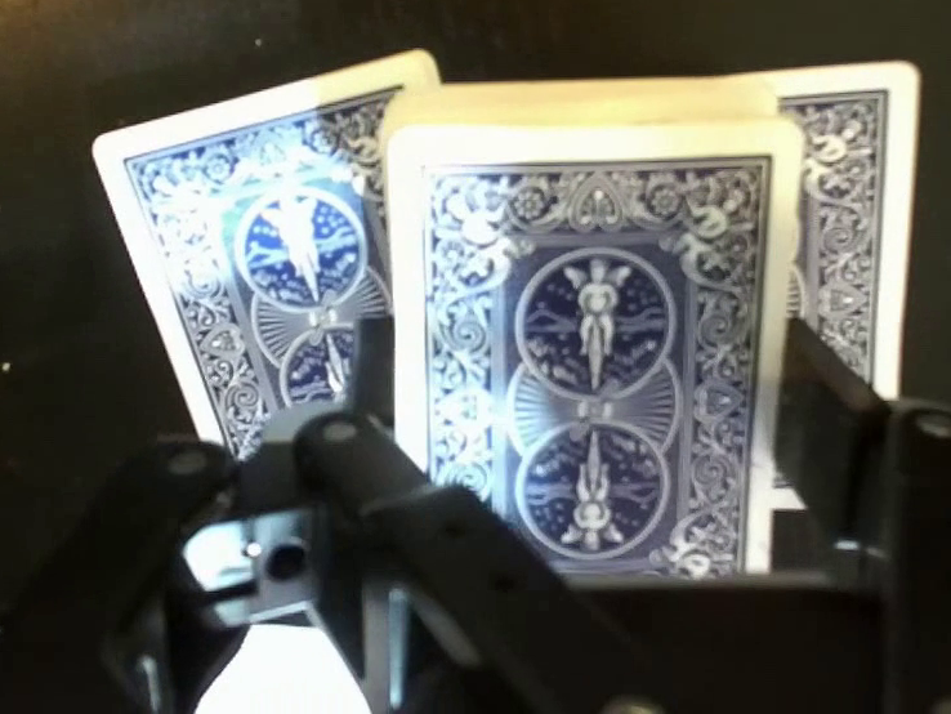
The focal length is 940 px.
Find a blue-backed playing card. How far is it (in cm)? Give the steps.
Location: (590, 241)
Edges: (397, 353), (780, 347)
Apparent span = √((780 - 397)² + (353 - 347)²) = 383 px
Physical span ≈ 6.1 cm
Distance = focal length · physical span / apparent span = 940 · 6.1 / 383 = 15.0 cm
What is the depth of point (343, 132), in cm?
17.3
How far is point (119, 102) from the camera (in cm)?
17.6
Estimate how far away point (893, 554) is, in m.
0.091
